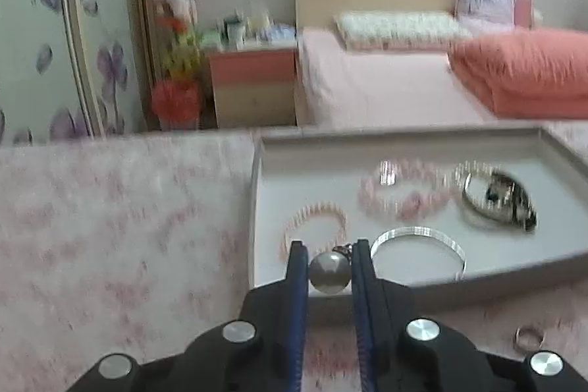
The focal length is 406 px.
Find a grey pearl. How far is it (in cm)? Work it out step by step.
Location: (329, 273)
Endpoints: (327, 250), (332, 293)
Size in the image = sqrt((332 - 327)^2 + (293 - 250)^2) = 43 px
Actual size ≈ 1.3 cm
Depth = focal length * actual size / size in the image = 406 * 1.3 / 43 = 12.3 cm
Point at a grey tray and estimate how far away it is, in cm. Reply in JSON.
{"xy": [562, 267], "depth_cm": 24.3}
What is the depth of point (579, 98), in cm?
121.8
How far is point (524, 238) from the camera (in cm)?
30.7
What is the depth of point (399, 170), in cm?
38.8
